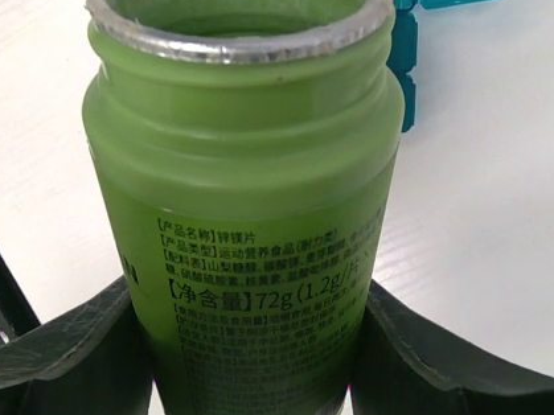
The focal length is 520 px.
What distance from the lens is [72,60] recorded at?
286mm

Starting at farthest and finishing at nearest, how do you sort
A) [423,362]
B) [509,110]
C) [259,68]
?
[509,110]
[423,362]
[259,68]

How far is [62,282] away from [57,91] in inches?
4.43

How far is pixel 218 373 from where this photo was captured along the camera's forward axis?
0.306 ft

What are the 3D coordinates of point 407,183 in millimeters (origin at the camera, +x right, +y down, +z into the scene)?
(71, -13, 283)

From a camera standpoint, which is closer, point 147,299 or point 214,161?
point 214,161

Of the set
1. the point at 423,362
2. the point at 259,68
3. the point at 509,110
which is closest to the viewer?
the point at 259,68

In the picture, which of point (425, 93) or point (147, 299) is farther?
point (425, 93)

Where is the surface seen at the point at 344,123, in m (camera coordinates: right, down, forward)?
(0.009, -0.011, 0.068)

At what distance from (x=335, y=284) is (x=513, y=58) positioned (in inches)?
9.15

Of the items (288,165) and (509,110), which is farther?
(509,110)

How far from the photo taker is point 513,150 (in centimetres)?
27.6

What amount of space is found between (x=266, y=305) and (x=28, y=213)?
0.27m

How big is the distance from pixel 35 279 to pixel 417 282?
0.23 metres

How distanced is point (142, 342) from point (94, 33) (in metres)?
0.08

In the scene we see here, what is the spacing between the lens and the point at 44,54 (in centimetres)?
28.6

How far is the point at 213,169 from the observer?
0.07m

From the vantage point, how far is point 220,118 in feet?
0.20

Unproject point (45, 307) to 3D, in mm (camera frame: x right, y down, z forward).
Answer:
(-142, 61, 312)

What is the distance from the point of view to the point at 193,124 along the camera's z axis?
63mm

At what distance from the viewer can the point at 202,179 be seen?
6.6 cm

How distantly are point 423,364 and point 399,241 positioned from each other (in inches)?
8.39

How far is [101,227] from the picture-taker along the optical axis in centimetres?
30.1
